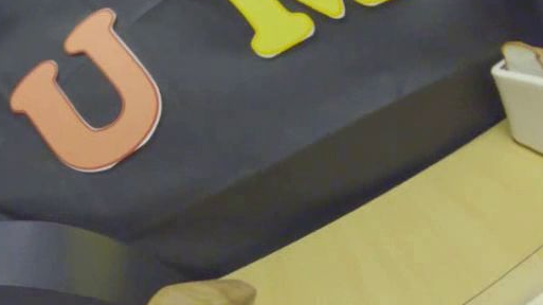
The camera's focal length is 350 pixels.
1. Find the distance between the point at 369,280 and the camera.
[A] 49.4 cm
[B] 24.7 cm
A
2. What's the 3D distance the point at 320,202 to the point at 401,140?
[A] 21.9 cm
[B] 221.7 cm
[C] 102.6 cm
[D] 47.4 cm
A
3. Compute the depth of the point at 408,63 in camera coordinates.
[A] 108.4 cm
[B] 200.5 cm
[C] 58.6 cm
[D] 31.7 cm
C
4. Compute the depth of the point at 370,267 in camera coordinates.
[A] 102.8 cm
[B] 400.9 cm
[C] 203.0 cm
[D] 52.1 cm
D
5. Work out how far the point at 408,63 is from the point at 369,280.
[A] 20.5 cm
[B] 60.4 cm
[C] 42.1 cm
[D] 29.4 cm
C
